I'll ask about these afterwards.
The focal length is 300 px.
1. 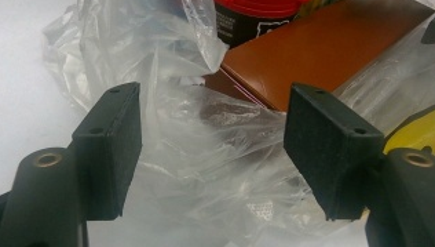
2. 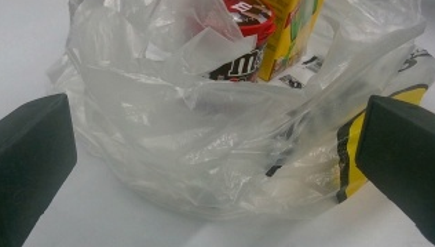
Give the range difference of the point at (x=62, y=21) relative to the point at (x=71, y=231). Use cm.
15.5 cm

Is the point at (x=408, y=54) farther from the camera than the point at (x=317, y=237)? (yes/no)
Yes

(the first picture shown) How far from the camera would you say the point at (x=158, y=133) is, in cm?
15.8 cm

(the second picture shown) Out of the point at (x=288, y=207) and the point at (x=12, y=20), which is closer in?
The point at (x=288, y=207)

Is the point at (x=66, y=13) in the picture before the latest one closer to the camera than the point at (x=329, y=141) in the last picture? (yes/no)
No

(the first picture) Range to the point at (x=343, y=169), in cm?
7.7 cm

